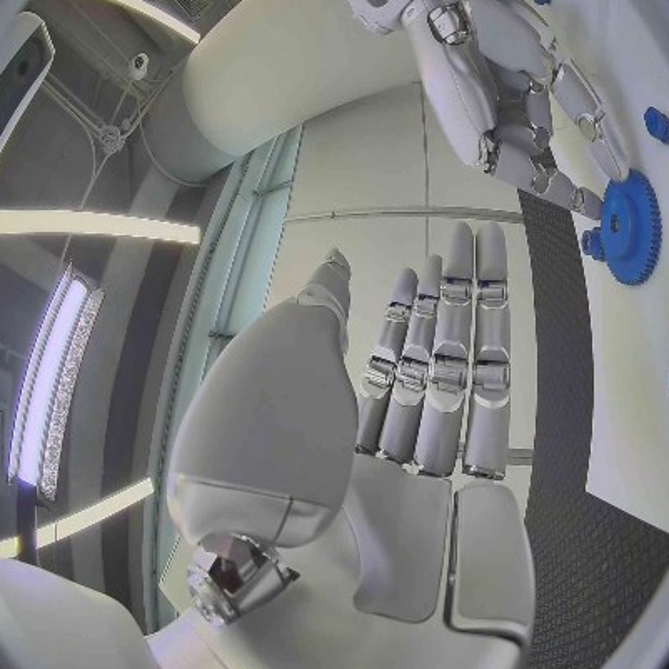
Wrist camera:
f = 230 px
1. How far into the scene is point (217, 174), counting from the camera?
a. 1.5 m
b. 3.3 m
a
2. Tell me the distance between the camera and point (144, 186).
a. 8.8 m
b. 1.1 m
c. 2.2 m
d. 4.4 m
b
3. Estimate the extra distance from the camera to point (174, 211) compared with point (434, 189).
a. 0.8 m
b. 0.4 m
c. 1.4 m
b
4. Report the point-to-point distance between point (174, 211) and point (217, 174). Round it.
0.4 m
5. Please tell me whether point (241, 125) or point (135, 402) is farther from the camera.
a. point (135, 402)
b. point (241, 125)
a
6. camera to point (137, 434) distance pls
a. 2.8 m
b. 1.3 m
b
